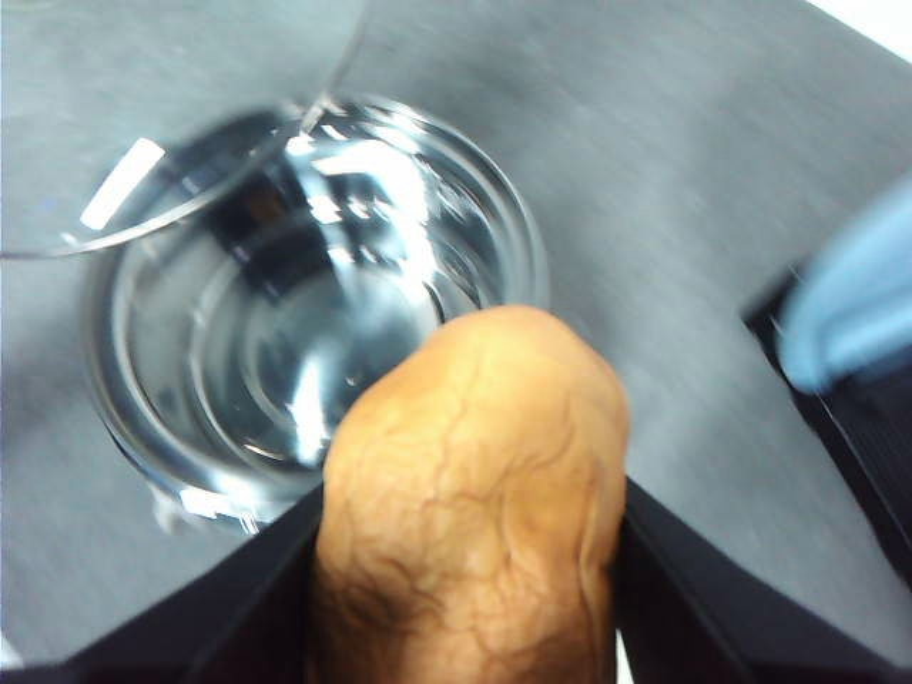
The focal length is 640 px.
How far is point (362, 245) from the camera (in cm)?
43.7
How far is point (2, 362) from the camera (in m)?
0.462
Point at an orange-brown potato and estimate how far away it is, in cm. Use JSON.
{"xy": [466, 542], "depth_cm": 8.2}
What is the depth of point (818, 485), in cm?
43.2
